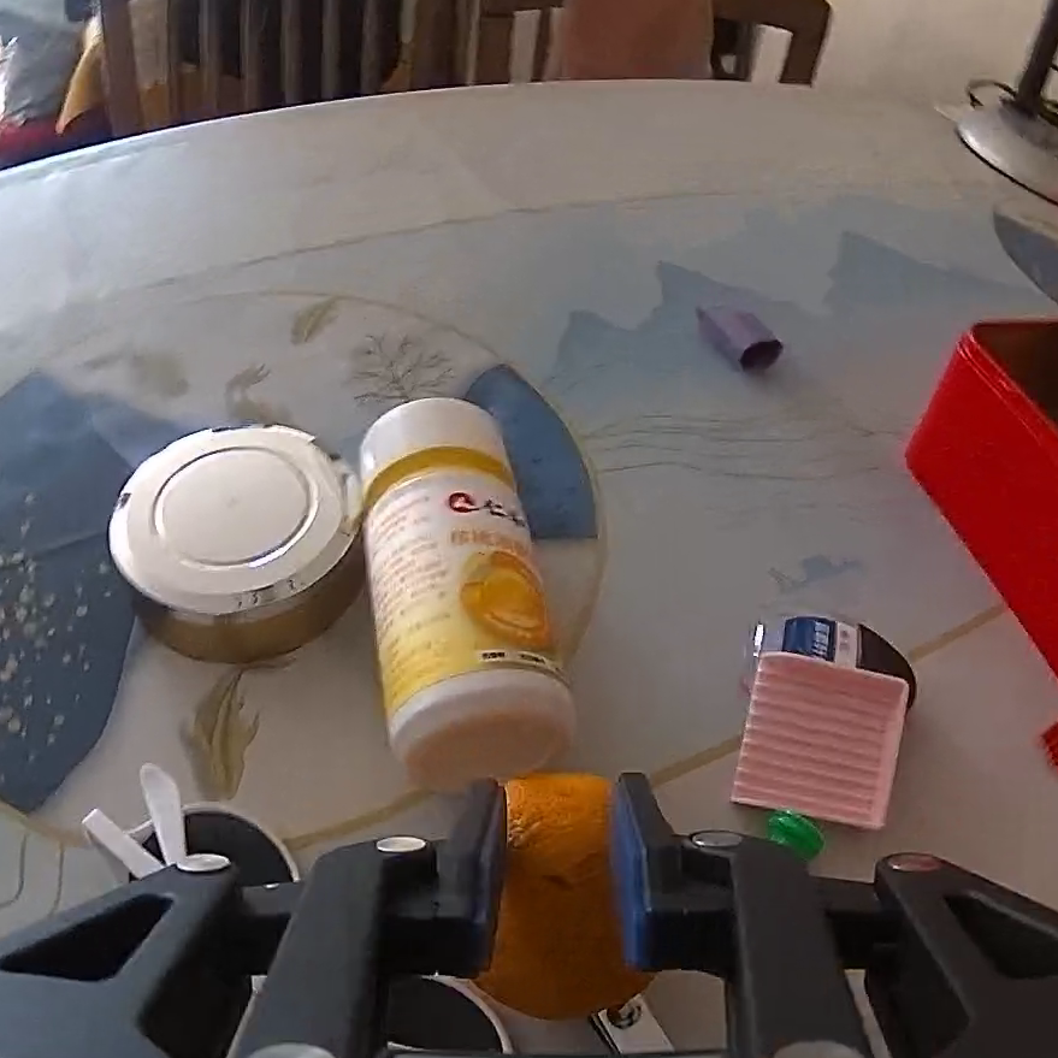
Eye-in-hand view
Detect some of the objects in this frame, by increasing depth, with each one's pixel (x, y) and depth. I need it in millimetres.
- white yellow bottle: [476, 689], 196 mm
- green bottle cap: [795, 831], 220 mm
- pink ridged block: [821, 739], 232 mm

